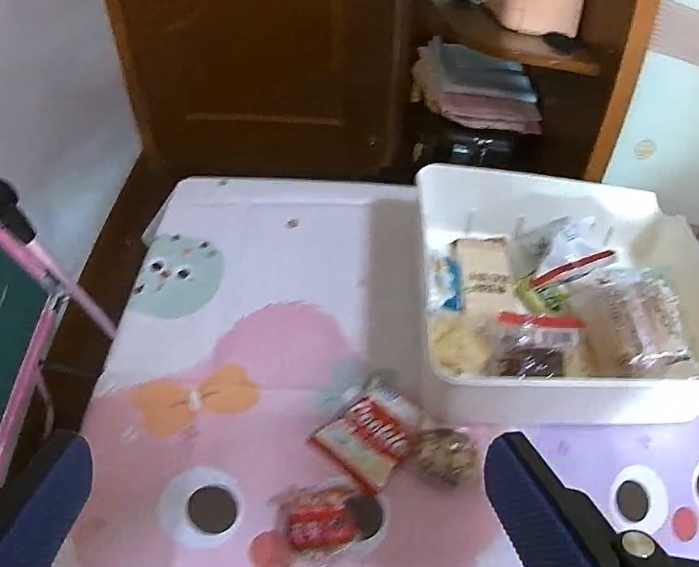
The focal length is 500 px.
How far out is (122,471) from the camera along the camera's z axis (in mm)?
357

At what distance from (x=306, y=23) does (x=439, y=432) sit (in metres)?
1.260

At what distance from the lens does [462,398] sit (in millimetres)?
354

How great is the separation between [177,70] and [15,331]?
1.144m

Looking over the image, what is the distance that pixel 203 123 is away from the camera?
154.5 centimetres

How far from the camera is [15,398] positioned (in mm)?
517

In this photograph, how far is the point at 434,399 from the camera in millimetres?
371

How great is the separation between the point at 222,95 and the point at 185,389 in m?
1.290

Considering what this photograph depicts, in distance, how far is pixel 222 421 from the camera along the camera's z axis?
15.46 inches

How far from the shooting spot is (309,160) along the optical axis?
1641mm

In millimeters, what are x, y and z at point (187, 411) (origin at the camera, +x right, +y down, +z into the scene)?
(-135, 108, 397)

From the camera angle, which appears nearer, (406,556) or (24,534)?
(24,534)

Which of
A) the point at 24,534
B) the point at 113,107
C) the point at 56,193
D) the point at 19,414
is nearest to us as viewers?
the point at 24,534

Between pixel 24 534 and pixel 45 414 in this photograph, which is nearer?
pixel 24 534

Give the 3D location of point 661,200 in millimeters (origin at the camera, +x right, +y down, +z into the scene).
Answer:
(751, -199, 1012)

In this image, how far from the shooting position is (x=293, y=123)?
5.032ft

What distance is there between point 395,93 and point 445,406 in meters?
1.273

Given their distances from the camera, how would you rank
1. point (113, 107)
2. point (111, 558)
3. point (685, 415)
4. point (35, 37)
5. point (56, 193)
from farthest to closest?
point (113, 107) → point (56, 193) → point (35, 37) → point (685, 415) → point (111, 558)

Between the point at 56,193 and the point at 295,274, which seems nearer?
the point at 295,274

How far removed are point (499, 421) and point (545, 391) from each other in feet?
0.218

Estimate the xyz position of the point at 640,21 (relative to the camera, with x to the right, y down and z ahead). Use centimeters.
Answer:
(52.8, -45.6, 68.0)

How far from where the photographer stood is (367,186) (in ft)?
1.954

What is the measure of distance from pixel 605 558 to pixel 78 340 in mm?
1315
